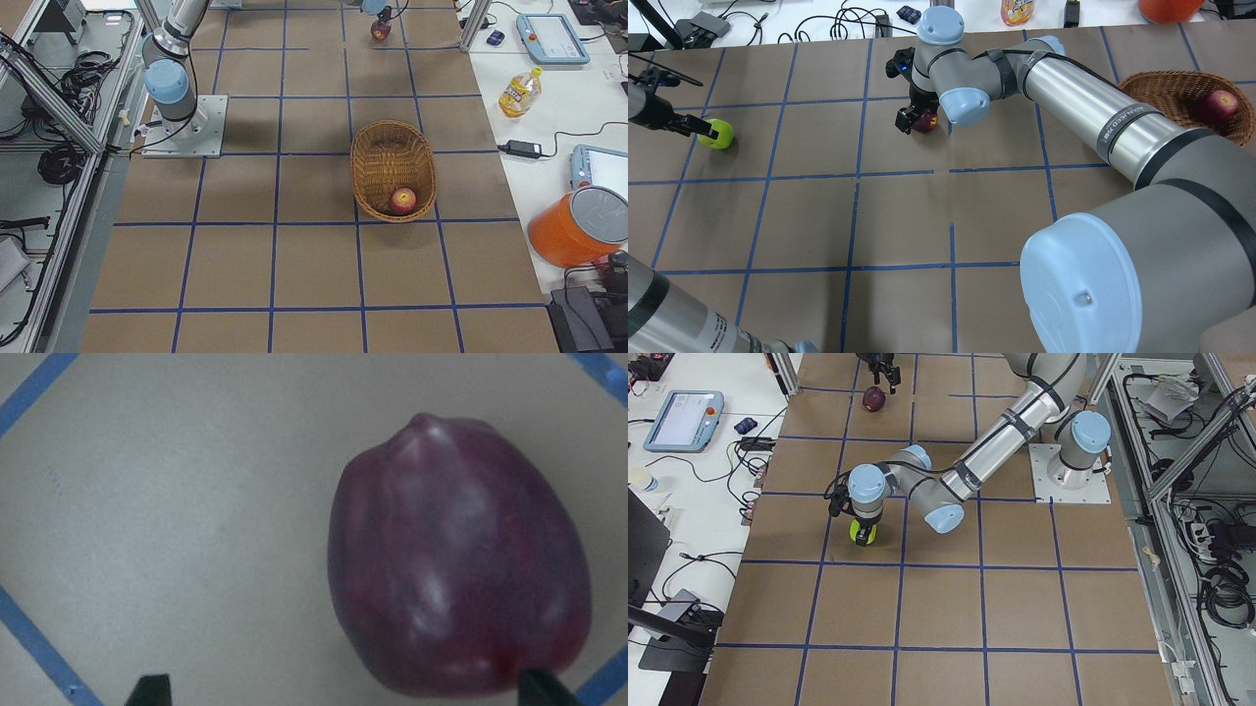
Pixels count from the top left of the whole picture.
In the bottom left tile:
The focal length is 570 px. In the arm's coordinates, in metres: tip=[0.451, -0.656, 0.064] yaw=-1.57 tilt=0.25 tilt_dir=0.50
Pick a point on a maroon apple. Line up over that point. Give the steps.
Maroon apple: pixel (457, 572)
Where the gripper would land: (350, 646)
Offset right in the picture ~ 0.035 m
Offset up in the picture ~ 0.031 m
Picture right, in the arm's axes = (cos(yaw), sin(yaw)) = (cos(-1.57), sin(-1.57)) = (0.001, -1.000)
Picture up, in the arm's axes = (-sin(yaw), cos(yaw)) = (1.000, 0.001)
Move = offset right * picture right + offset up * picture up = 0.035 * (0.001, -1.000) + 0.031 * (1.000, 0.001) = (0.031, -0.035) m
Target = tip + move = (0.451, -0.656) + (0.031, -0.035) = (0.482, -0.691) m
Length of the move = sqrt(0.031**2 + (-0.035)**2) = 0.047 m
Lined up already (within 0.02 m)? 0.047 >= 0.02, so no
